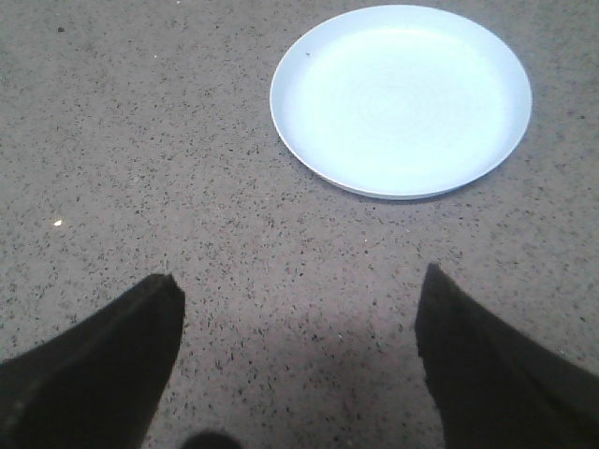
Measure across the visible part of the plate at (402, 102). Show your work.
Real span: about 18.0 cm
Opposite edges: (270, 102), (531, 102)
Span in pixels = 531 - 270 = 261 px
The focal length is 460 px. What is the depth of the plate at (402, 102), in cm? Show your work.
Distance from the camera = focal length * real span / span in pixels = 460 * 18.0 / 261 = 31.7 cm
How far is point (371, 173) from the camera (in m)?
0.317
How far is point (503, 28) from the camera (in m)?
0.385
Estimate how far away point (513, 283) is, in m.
0.269
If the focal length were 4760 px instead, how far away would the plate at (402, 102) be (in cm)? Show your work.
Distance from the camera = focal length * real span / span in pixels = 4760 * 18.0 / 261 = 328.3 cm
